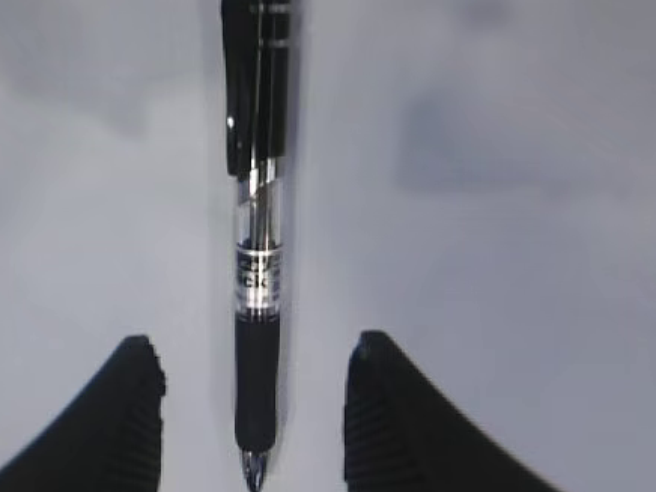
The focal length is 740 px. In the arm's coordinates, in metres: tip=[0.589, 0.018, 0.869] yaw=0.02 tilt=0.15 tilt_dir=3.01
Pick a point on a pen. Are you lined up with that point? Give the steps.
Pen: pixel (258, 261)
Going straight down, the gripper lands at: (283, 196)
Gap right in the image ≈ -0.005 m
Gap up in the image ≈ -0.016 m
Image right, in the arm's axes = (cos(yaw), sin(yaw)) = (cos(0.02), sin(0.02)) = (1.000, 0.020)
Image up, in the arm's axes = (-sin(yaw), cos(yaw)) = (-0.020, 1.000)
Move = gap right * image right + gap up * image up = -0.005 * (1.000, 0.020) + (-0.016) * (-0.020, 1.000) = (-0.005, -0.016) m
New position = tip + move = (0.589, 0.018) + (-0.005, -0.016) = (0.584, 0.002) m
Distance to move = sqrt((-0.005)^2 + (-0.016)^2) = 0.017 m
Lined up (within 0.02 m)? 0.017 < 0.02, so yes
